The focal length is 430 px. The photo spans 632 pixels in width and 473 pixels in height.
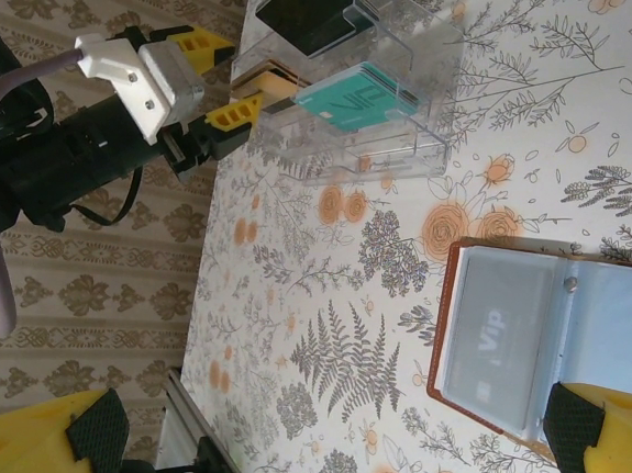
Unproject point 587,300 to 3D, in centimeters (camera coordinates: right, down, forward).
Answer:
(13.0, 3.1, 19.9)

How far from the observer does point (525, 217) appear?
0.798 feet

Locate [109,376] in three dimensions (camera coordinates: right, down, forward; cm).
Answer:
(-34.8, 23.7, 72.8)

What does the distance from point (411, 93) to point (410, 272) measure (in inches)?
4.94

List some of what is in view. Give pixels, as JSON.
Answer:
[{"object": "clear tray", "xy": [400, 150]}]

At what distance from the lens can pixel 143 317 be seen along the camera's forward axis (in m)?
0.748

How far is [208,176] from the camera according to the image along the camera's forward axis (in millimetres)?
779

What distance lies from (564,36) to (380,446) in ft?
0.968

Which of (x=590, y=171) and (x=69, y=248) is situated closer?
(x=590, y=171)

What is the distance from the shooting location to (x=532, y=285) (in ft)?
0.729

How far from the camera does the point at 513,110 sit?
0.260 metres

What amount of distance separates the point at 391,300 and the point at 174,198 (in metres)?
0.535

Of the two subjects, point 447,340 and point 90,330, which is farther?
point 90,330

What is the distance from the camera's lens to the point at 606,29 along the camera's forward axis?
0.721 ft

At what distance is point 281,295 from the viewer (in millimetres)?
471

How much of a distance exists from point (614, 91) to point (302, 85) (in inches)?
8.57

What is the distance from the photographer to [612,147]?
0.208 meters

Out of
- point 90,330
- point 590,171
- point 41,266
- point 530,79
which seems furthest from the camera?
point 90,330
